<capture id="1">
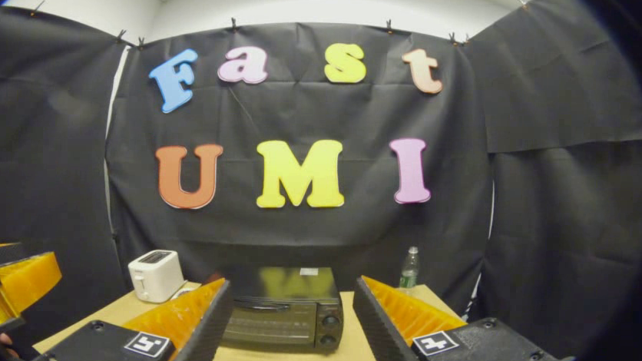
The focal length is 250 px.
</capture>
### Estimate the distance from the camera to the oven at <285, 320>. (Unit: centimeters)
Approx. 45.2 cm

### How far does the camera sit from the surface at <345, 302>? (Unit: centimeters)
Approx. 77.1 cm

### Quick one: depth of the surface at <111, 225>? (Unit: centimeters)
Approx. 80.3 cm

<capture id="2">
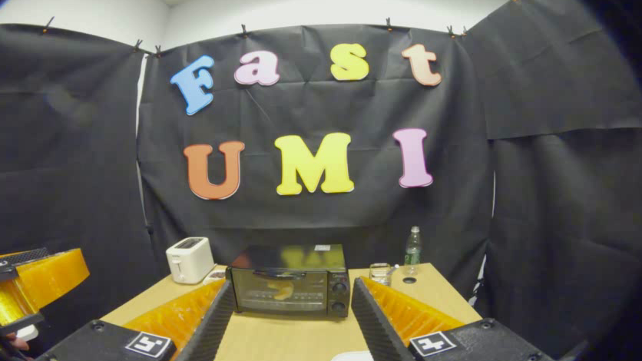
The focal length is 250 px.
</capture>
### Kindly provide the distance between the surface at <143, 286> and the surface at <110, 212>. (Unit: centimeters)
Approx. 48.0 cm

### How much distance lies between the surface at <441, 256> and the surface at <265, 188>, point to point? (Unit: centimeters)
Approx. 96.9 cm

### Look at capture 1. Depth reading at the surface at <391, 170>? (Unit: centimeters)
Approx. 101.4 cm

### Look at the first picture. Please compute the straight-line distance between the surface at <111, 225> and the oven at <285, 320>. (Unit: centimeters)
Approx. 95.2 cm

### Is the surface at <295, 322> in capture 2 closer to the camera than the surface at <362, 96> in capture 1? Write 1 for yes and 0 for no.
1

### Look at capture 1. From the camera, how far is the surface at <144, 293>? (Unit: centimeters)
Approx. 54.9 cm

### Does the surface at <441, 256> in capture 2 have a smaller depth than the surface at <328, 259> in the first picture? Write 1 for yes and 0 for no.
0

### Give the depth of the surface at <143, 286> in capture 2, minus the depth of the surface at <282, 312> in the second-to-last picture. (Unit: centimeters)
46.2 cm

